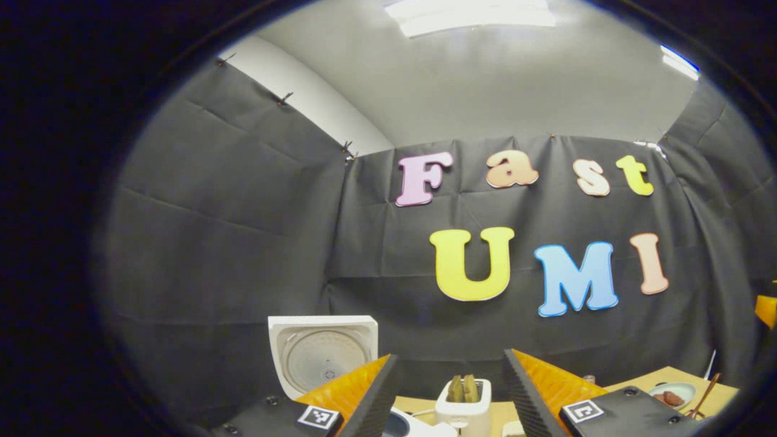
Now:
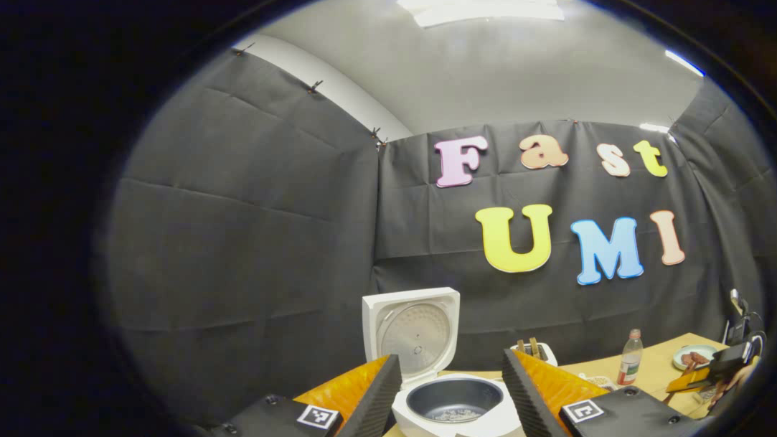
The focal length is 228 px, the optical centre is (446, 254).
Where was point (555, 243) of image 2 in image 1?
[516, 270]
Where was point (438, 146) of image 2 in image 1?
[402, 162]
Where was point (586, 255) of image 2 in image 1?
[550, 285]
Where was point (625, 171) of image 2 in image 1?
[604, 190]
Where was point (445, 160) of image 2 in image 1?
[407, 177]
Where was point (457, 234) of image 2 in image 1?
[410, 256]
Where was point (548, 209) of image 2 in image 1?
[510, 232]
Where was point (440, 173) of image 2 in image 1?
[401, 191]
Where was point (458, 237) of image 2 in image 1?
[411, 260]
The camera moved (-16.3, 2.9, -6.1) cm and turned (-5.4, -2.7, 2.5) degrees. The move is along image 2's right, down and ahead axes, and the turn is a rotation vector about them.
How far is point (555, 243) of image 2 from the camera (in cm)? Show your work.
Same point in image 1: (516, 270)
Lens distortion: too large to triangulate
Depth by eye ≈ 91.8 cm
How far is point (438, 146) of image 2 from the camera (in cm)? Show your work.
Same point in image 1: (402, 162)
Lens distortion: too large to triangulate
Depth by eye ≈ 122.7 cm
